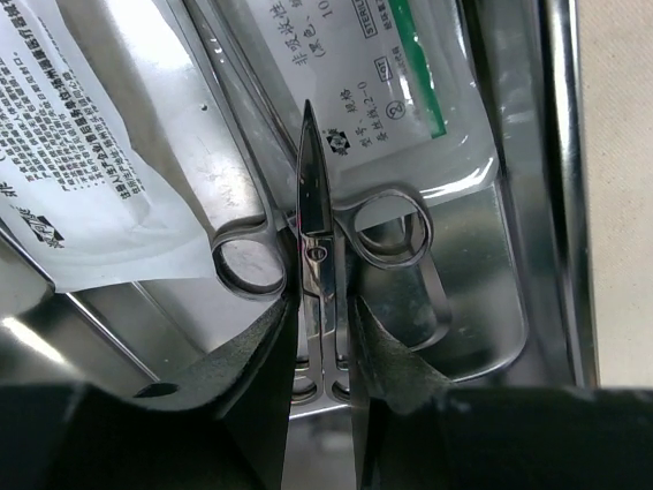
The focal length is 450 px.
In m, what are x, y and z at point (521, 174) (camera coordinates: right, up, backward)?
(0.051, 0.018, -0.116)

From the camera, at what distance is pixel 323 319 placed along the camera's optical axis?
14.5 centimetres

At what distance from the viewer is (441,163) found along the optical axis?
0.112m

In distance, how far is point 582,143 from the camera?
0.067 meters

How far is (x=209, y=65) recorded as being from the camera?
0.100 meters

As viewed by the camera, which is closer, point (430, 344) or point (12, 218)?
point (12, 218)

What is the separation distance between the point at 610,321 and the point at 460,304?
0.054m

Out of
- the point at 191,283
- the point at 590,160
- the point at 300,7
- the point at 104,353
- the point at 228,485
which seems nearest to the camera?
the point at 228,485

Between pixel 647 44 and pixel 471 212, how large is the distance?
0.178ft

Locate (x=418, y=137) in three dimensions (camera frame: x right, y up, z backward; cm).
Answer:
(2.2, 2.6, -10.8)

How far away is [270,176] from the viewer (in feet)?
0.389

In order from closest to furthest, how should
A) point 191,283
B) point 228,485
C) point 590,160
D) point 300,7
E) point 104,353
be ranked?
point 228,485
point 300,7
point 590,160
point 191,283
point 104,353

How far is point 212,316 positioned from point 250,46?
0.298 feet

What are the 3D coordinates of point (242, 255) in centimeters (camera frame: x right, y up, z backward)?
(-2.5, -0.3, -13.5)

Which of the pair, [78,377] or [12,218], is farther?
[78,377]

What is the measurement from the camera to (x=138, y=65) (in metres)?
0.100

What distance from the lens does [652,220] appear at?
0.125 m

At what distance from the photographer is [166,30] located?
0.315 feet

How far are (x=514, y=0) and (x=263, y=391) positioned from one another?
0.299 feet

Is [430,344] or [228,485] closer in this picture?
[228,485]

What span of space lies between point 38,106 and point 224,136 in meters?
0.042

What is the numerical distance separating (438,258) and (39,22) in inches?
4.48

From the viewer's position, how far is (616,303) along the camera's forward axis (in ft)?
0.479
